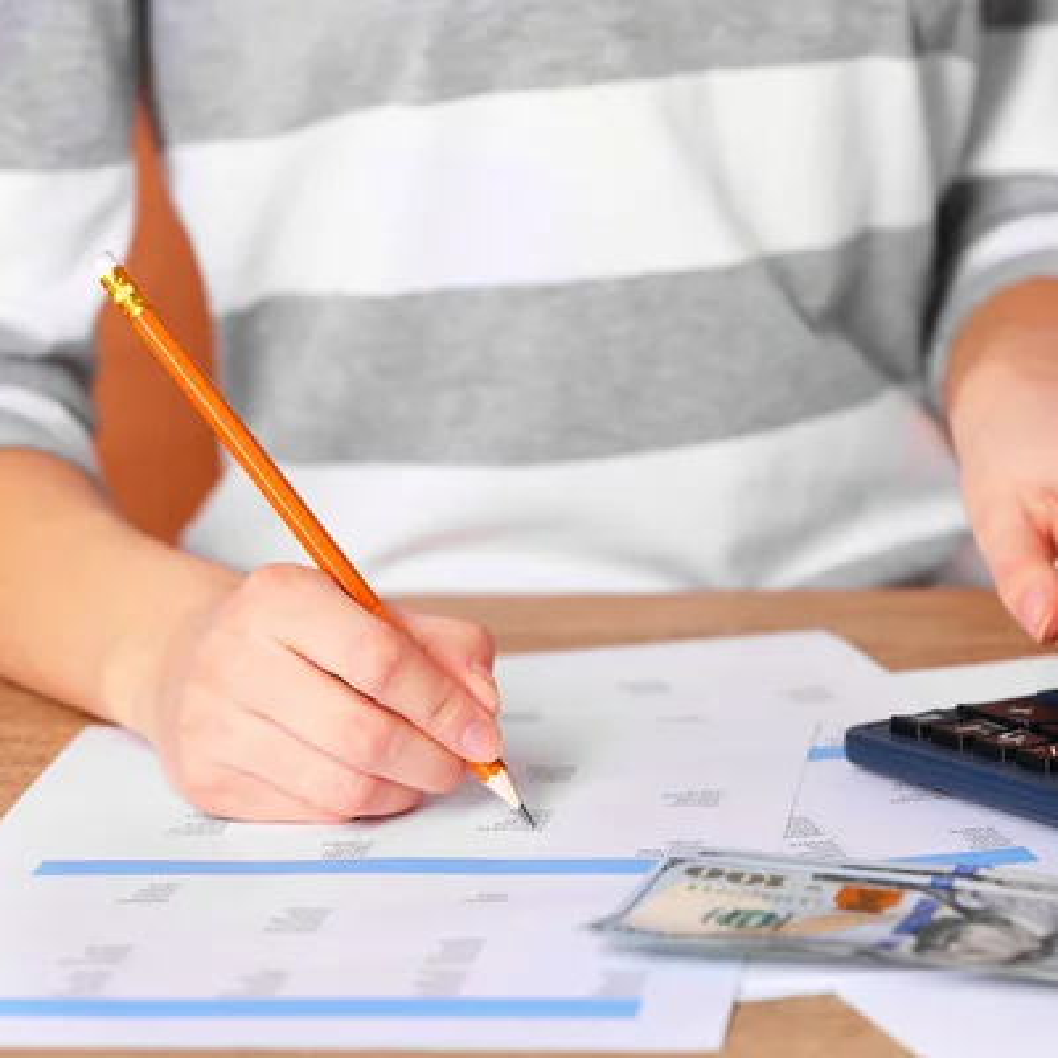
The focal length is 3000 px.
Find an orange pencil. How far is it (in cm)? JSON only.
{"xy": [265, 472], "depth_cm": 75.6}
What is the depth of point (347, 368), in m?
1.04
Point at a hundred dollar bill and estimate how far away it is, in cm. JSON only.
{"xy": [974, 921], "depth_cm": 64.7}
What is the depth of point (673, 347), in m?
1.04
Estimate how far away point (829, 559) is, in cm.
105.9
